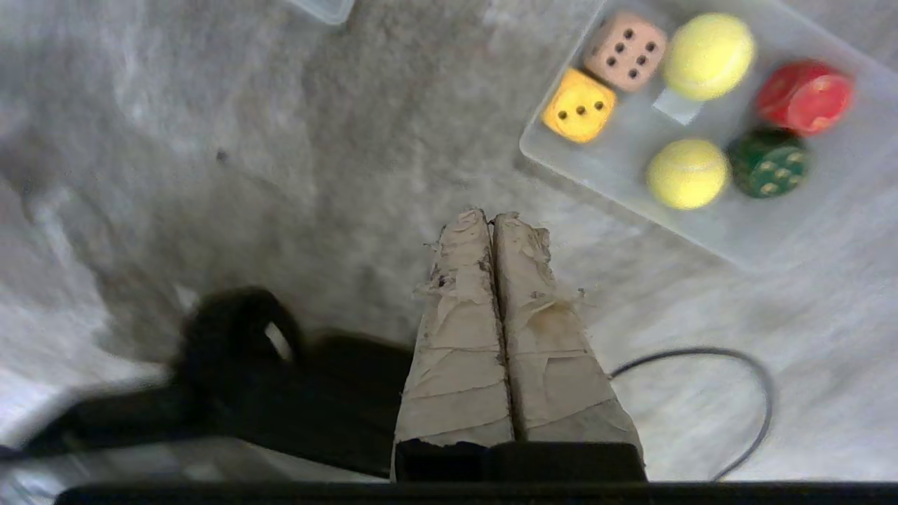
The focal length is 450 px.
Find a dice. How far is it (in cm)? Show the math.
Position in the image: (628, 44)
Edge pixels: (596, 32), (656, 70)
Span in the image = sqrt((656 - 596)^2 + (70 - 32)^2) = 71 px
Actual span: about 5.6 cm
Depth = focal length * actual span / span in the image = 450 * 5.6 / 71 = 35.5 cm
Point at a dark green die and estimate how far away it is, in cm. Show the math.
Position in the image: (768, 153)
Edge pixels: (762, 127), (778, 195)
Span in the image = sqrt((778 - 762)^2 + (195 - 127)^2) = 70 px
Actual span: about 6.3 cm
Depth = focal length * actual span / span in the image = 450 * 6.3 / 70 = 40.5 cm
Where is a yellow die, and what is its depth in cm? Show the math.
Position in the image: (578, 111)
Edge pixels: (555, 95), (606, 123)
Span in the image = sqrt((606 - 555)^2 + (123 - 95)^2) = 58 px
Actual span: about 4.9 cm
Depth = focal length * actual span / span in the image = 450 * 4.9 / 58 = 38.0 cm
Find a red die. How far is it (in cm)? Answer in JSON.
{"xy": [805, 93], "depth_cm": 35.6}
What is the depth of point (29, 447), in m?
0.337
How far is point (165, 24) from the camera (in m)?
0.413
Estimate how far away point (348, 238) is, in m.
0.504
